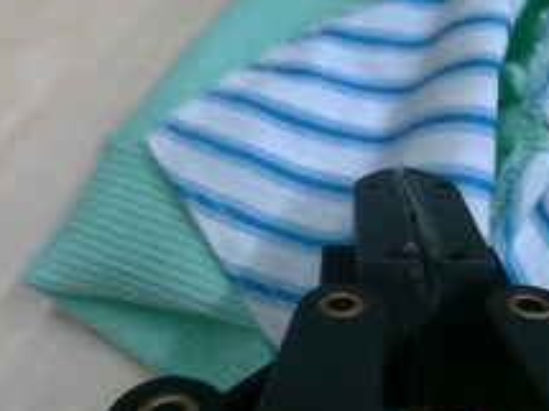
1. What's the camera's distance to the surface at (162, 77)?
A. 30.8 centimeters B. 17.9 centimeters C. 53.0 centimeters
B
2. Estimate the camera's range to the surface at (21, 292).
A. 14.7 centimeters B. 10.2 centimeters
A
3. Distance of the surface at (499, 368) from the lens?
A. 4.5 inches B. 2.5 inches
B
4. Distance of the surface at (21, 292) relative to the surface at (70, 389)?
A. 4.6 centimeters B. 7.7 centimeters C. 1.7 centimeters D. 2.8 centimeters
D
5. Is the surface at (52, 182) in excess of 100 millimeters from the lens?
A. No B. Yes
B
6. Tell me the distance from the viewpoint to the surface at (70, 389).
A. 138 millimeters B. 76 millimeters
A
